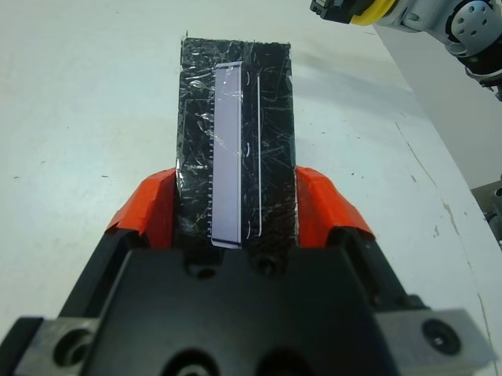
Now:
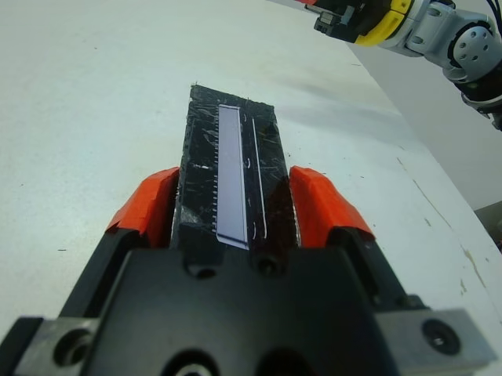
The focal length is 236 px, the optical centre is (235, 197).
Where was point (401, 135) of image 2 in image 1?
[401, 100]
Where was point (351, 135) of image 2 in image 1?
[350, 103]
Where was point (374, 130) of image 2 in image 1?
[375, 96]
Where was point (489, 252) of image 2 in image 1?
[470, 207]
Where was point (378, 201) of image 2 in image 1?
[369, 164]
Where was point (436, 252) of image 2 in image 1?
[417, 207]
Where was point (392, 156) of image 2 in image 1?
[389, 121]
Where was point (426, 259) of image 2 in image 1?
[406, 212]
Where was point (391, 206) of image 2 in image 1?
[381, 168]
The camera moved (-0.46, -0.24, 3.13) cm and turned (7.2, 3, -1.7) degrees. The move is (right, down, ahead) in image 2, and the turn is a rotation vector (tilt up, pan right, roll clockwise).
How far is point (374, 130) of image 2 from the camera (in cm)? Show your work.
In image 1: (375, 96)
Lens distortion: small
With the camera's turn undone = (375, 96) rotated by (-7.2, -3, 1.7) degrees = (356, 135)
Parallax in x = 356 − 374 = -18 px
Pixels from centre = 356 − 235 = 121 px
Depth = (focal length × move right − pixels from centre × move ahead) ÷ parallax = (236 × (-0.46) − 121 × 3.13) ÷ (-18) = (-108.56 − 378.73) ÷ (-18) = -487.29 ÷ (-18) = 27.1 cm
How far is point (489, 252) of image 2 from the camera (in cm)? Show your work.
In image 1: (470, 207)
Lens distortion: too large to triangulate
Estimated depth ≈ 17.7 cm
